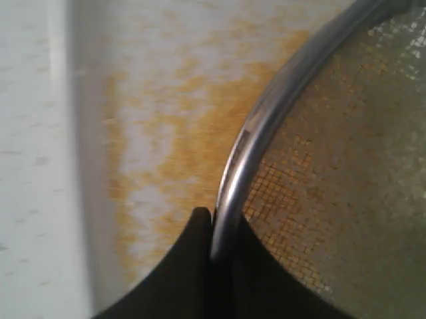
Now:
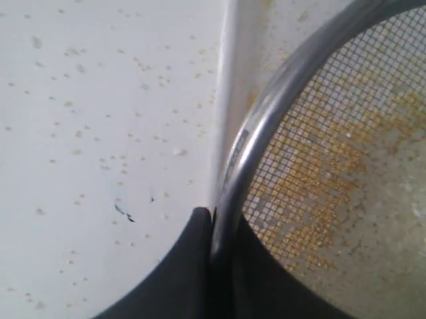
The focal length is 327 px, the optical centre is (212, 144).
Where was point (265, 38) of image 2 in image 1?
[114, 13]
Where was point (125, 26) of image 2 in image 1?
out of view
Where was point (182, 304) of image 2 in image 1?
on the gripper
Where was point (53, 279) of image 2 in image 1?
out of view
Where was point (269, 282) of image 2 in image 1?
on the gripper
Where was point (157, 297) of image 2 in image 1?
on the gripper
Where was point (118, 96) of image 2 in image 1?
out of view
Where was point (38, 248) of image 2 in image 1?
out of view
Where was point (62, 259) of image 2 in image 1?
out of view
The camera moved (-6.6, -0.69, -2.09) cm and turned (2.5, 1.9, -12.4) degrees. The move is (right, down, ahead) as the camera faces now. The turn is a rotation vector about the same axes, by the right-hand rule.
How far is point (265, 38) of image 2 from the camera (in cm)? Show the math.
Match in image 1: (114, 13)
Lens distortion: small
Without the rotation = (114, 13) rotated by (-2.5, -1.9, 12.4) degrees = (133, 9)
Shift in x = 133 - 265 = -132 px
Pixels from centre = 133 - 212 = -79 px
Depth = (focal length * move right - pixels from centre * move ahead) / shift = (327 * (-6.6) - (-79) * (-2.09)) / (-132) = (-2158.2 - 165.11) / (-132) = -2323.31 / (-132) = 17.6 cm
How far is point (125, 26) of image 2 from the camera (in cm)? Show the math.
Match in image 1: out of view, so can't triangulate
Estimated depth: about 16.7 cm
